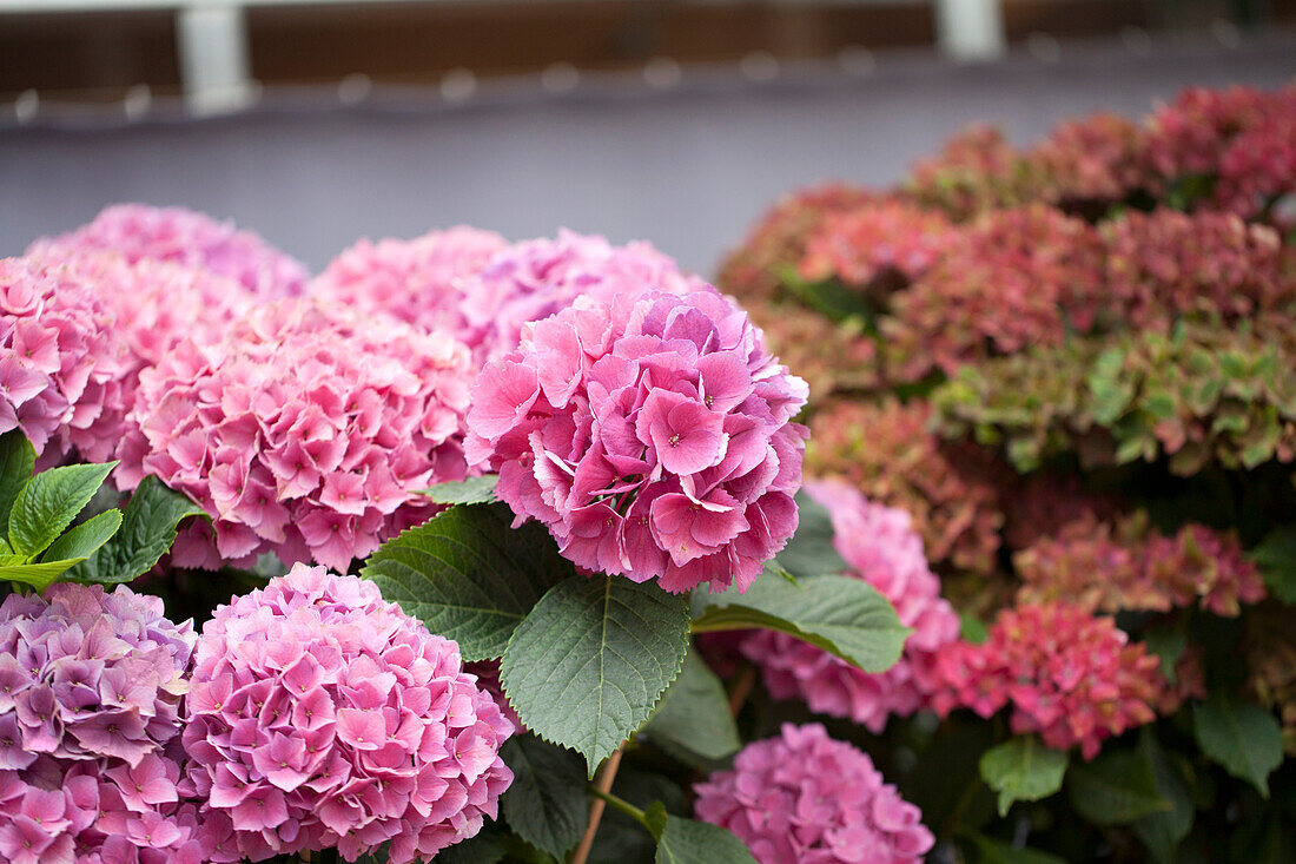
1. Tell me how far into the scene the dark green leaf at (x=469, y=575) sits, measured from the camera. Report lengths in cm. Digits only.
54
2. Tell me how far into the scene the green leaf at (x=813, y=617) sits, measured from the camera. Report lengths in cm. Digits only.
61
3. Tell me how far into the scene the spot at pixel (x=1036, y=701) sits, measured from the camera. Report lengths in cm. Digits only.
68
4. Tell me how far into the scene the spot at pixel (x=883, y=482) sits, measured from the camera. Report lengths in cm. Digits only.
80
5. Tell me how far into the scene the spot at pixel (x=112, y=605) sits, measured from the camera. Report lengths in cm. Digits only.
50
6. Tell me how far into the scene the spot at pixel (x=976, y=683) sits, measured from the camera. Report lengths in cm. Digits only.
70
